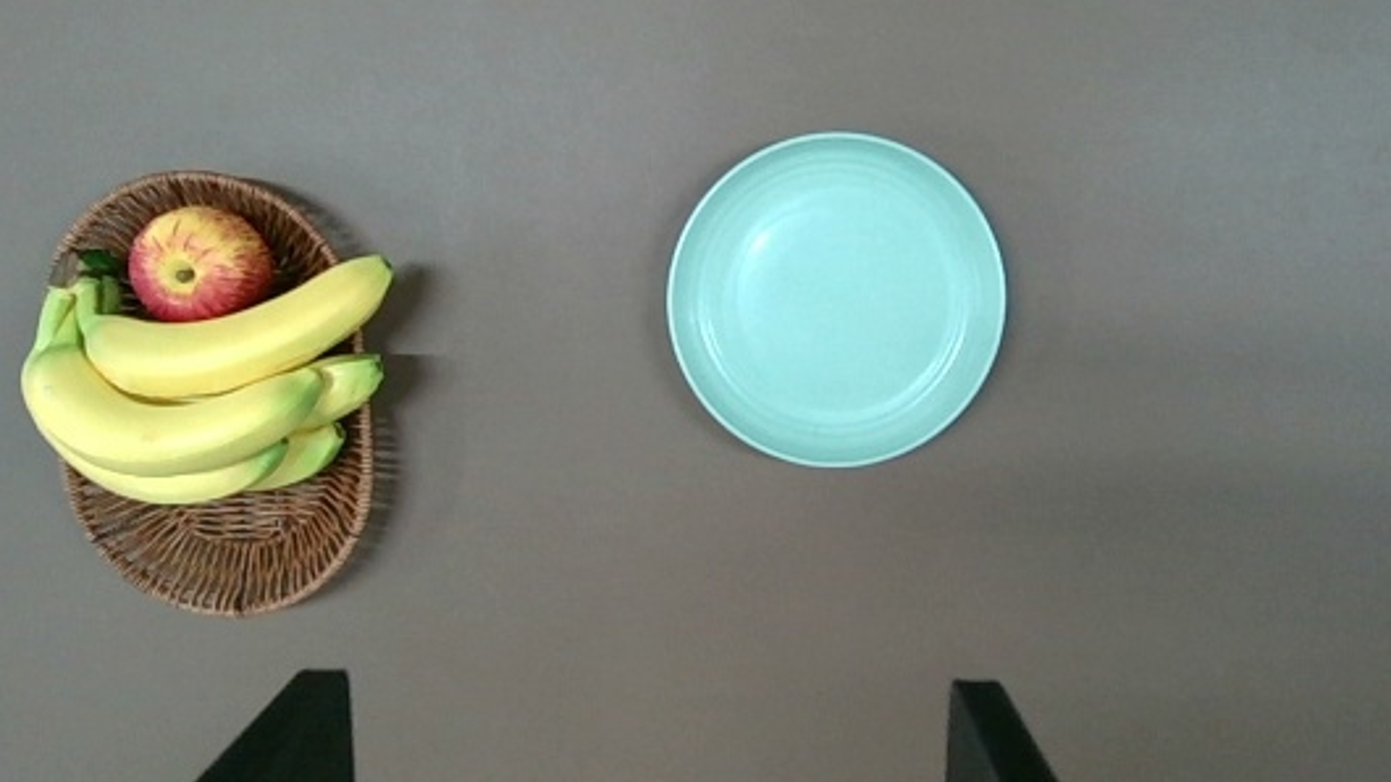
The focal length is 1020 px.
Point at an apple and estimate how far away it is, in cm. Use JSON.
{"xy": [203, 261], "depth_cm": 57.7}
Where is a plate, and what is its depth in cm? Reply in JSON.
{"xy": [838, 300], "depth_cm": 62.4}
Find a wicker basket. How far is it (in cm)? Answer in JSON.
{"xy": [234, 539], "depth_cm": 66.6}
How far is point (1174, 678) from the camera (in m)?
0.642
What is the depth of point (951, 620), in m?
0.647
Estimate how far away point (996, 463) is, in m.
0.632
